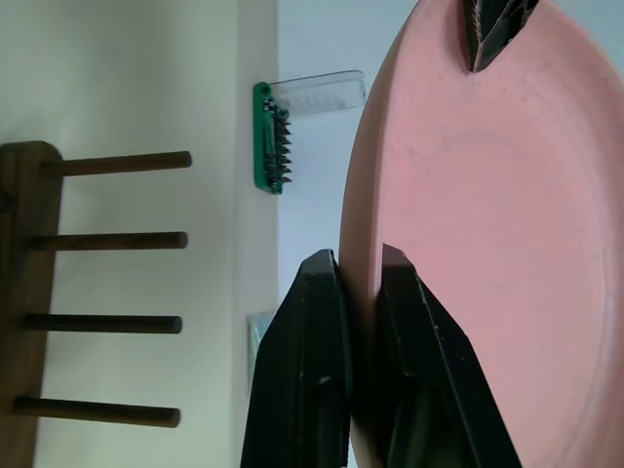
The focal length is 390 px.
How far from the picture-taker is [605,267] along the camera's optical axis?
0.187 m

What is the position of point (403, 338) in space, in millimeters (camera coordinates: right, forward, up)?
(16, 64, -18)

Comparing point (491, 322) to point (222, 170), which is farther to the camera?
point (222, 170)

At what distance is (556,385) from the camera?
0.524 feet

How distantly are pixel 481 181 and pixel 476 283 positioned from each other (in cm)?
3.7

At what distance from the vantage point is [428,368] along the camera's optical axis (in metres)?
0.060

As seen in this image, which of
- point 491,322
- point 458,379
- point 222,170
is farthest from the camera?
point 222,170

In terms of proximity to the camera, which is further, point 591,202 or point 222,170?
point 222,170

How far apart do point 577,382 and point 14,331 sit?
255 millimetres

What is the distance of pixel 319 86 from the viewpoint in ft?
2.037

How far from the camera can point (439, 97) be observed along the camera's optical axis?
0.124m

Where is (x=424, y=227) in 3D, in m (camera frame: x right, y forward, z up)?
(0.037, 0.121, 0.002)

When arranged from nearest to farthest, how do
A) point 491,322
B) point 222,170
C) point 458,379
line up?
point 458,379, point 491,322, point 222,170

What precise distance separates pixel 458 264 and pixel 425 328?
0.228 feet

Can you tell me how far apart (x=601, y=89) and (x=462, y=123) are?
8.0 cm

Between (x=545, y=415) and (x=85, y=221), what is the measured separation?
252 mm

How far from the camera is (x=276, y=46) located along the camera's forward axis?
67.0 centimetres

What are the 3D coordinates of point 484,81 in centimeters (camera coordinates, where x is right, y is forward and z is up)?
(6.4, 13.8, 5.5)

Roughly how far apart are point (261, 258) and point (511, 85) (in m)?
0.443

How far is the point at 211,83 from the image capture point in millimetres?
404

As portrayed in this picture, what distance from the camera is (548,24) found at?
0.470ft

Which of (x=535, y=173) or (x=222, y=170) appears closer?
(x=535, y=173)

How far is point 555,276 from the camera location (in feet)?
0.543
